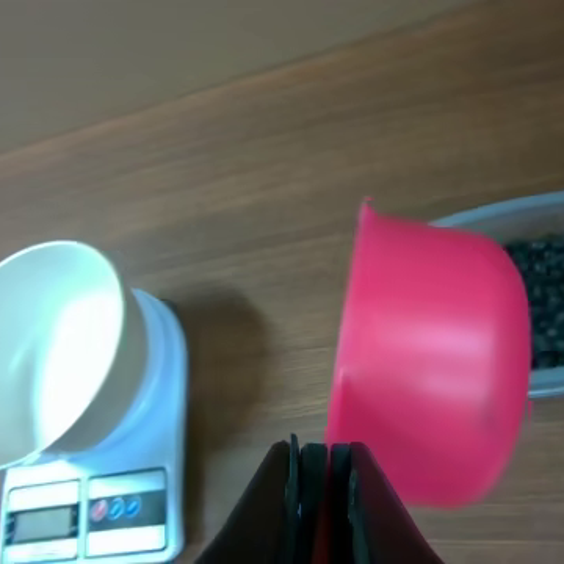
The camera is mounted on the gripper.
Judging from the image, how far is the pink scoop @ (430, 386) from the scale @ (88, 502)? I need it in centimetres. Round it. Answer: 36
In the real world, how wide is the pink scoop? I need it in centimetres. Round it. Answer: 4
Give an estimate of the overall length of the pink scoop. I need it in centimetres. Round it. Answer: 7
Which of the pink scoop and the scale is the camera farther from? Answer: scale
